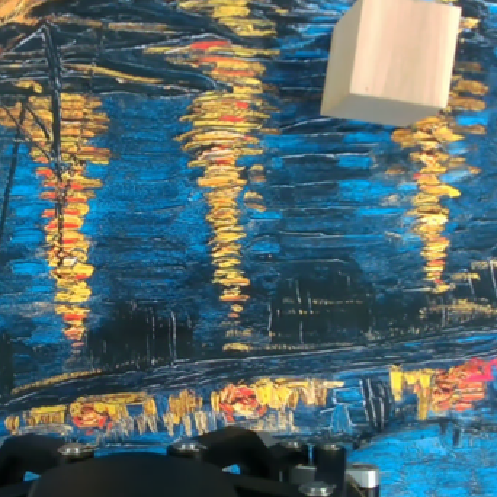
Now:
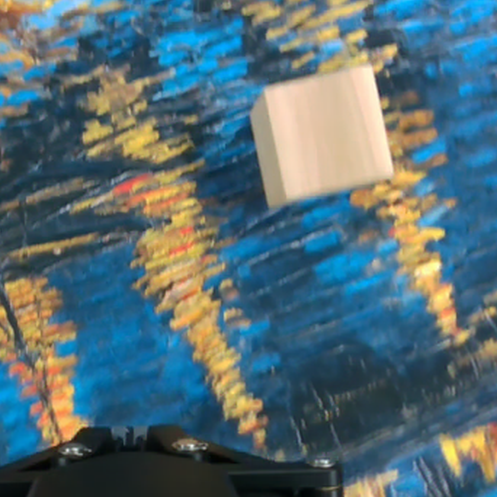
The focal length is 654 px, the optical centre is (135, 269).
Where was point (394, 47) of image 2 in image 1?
[476, 20]
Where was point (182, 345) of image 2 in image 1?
[201, 203]
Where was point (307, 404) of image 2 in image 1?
[287, 298]
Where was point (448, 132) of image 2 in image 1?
[494, 110]
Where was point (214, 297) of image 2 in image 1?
[242, 175]
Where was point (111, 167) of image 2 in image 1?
[196, 24]
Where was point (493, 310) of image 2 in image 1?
[476, 275]
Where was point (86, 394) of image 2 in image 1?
[97, 218]
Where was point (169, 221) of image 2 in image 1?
[230, 90]
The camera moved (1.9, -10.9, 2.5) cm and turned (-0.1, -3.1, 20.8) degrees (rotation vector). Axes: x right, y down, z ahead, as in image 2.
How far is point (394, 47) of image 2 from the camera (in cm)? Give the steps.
In image 1: (476, 20)
Lens distortion: small
Corrected for the turn = (476, 20) rotated by (0.1, 3.1, -20.8) degrees = (406, -102)
Parallax in y = -102 − 47 = -149 px
Pixels from centre = -102 − 269 = -371 px
Depth = (focal length × move down − pixels from centre × move ahead) ÷ parallax = (654 × (-10.9) − (-371) × 2.5) ÷ (-149) = (-7128.6 − (-927.5)) ÷ (-149) = -6201.1 ÷ (-149) = 41.6 cm
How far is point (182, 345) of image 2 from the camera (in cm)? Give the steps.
In image 1: (201, 203)
Lens distortion: small
Corrected for the turn = (201, 203) rotated by (0.1, 3.1, -20.8) degrees = (208, 176)
Parallax in y = 176 − 345 = -169 px
Pixels from centre = 176 − 269 = -93 px
Depth = (focal length × move down − pixels from centre × move ahead) ÷ parallax = (654 × (-10.9) − (-93) × 2.5) ÷ (-169) = (-7128.6 − (-232.5)) ÷ (-169) = -6896.1 ÷ (-169) = 40.8 cm
